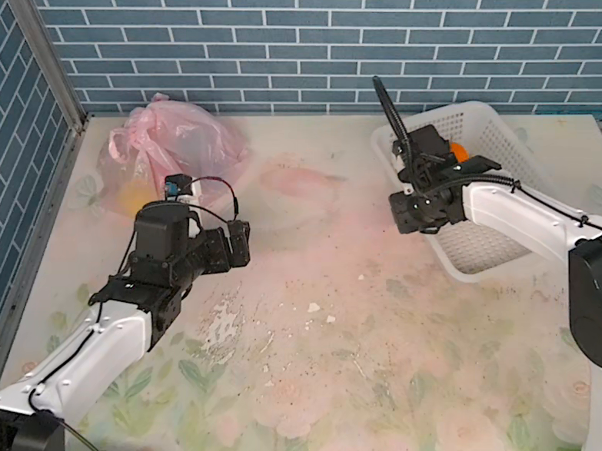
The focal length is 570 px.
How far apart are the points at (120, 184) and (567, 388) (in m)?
0.819
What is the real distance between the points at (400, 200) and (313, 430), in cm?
36.7
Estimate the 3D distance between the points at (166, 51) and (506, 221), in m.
0.781
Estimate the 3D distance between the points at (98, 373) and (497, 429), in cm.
58.9
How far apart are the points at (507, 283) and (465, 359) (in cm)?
16.3
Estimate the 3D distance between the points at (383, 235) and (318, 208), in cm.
13.7
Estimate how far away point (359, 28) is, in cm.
110.5
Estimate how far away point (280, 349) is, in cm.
90.9
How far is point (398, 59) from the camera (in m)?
1.167
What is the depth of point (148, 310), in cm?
61.3
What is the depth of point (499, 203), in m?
0.655
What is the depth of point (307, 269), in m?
1.003
